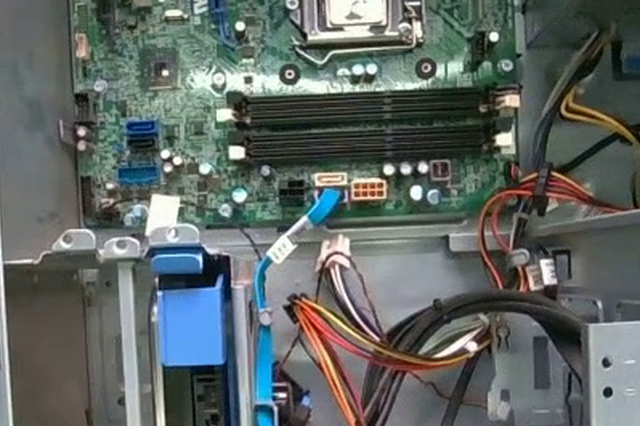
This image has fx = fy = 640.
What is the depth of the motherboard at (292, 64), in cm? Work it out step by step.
Physical span: about 24.7 cm
Opposite edges: (74, 64), (515, 64)
Span in the image = 515 - 74 = 441 px
Depth = focal length * physical span / span in the image = 640 * 24.7 / 441 = 35.8 cm
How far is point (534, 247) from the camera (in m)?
0.324
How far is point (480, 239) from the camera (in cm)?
34.3
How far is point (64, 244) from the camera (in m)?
0.218
